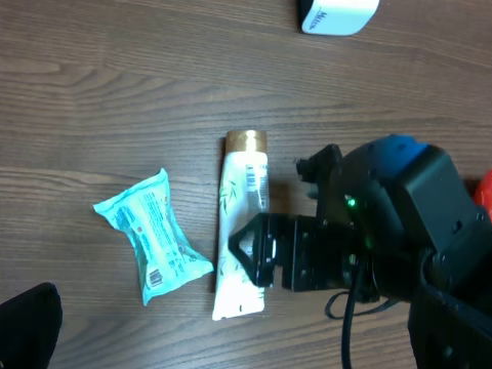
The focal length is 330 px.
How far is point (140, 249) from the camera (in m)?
0.35
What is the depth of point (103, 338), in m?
0.36
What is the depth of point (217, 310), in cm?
36.6
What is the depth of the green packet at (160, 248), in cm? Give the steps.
Real span ~ 11.9 cm
Endpoints: (129, 188), (180, 285)
Span in the image = sqrt((180 - 129)**2 + (285 - 188)**2) = 110 px
Depth = focal length * real span / span in the image = 330 * 11.9 / 110 = 35.7 cm
